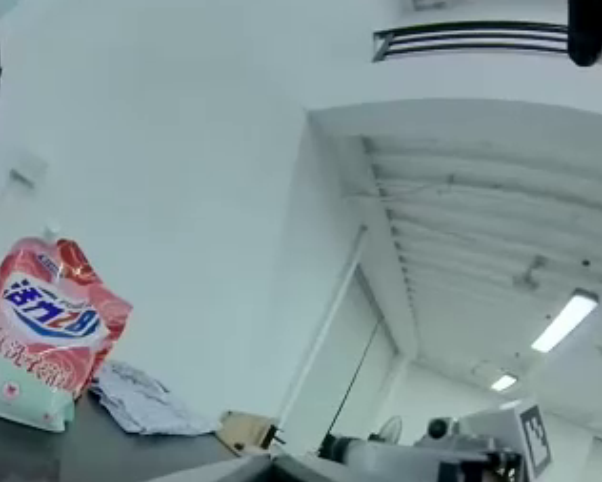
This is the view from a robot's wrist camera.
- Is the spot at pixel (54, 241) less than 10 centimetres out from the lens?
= No
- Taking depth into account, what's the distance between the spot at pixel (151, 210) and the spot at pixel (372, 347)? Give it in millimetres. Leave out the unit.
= 3271
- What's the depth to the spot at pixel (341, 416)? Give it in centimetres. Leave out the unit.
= 307.0
